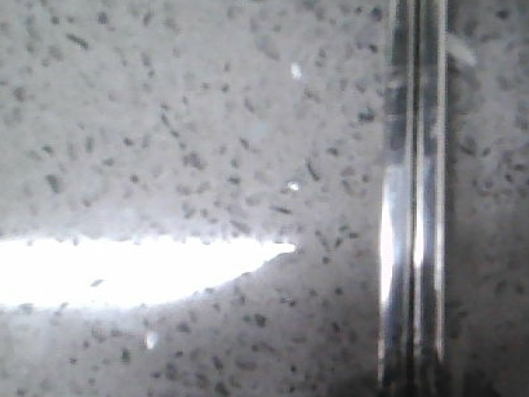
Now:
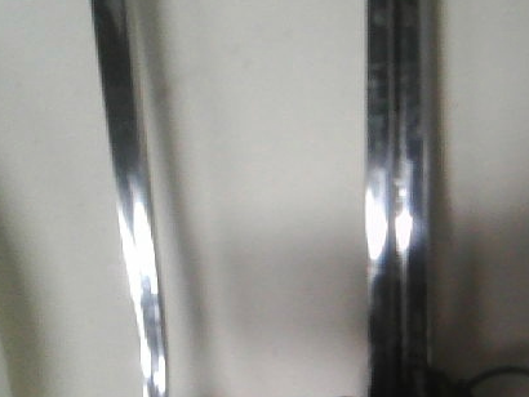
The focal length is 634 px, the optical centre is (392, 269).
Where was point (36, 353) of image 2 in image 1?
out of view
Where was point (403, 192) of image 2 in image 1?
moved
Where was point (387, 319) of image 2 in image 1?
moved
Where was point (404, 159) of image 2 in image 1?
moved
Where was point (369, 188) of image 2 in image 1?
moved
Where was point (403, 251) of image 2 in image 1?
moved
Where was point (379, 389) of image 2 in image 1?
moved
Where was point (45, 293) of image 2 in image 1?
out of view
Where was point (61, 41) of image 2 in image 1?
out of view
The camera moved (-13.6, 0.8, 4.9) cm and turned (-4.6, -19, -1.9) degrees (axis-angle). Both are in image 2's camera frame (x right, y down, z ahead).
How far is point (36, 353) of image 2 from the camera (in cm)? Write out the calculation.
Same point in image 1: out of view, so can't triangulate
Depth by eye: about 15.0 cm
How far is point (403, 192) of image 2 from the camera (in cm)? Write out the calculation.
Same point in image 1: it moved, so can't triangulate
Depth by eye: about 11.0 cm
